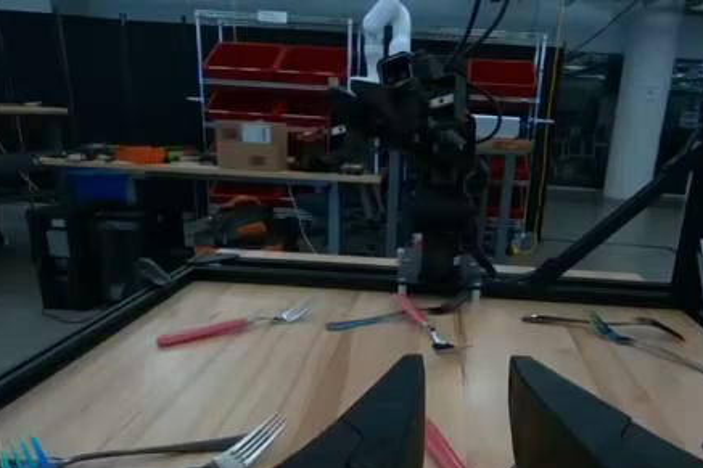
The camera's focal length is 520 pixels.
> quick check: the blue fork at <26, 463> left or right of the tool tip
Reply in plain English.
I'm going with left.
> Along the approach direction, how far is the blue fork at <26, 463> past the fingertips? Round it. Reply in plain English.
About 20 cm along the axis.
> Based on the wrist camera, what up or down move of the end effector aligns it with the blue fork at <26, 463>? Round it. Reply in plain English.
Roughly 18 cm down.
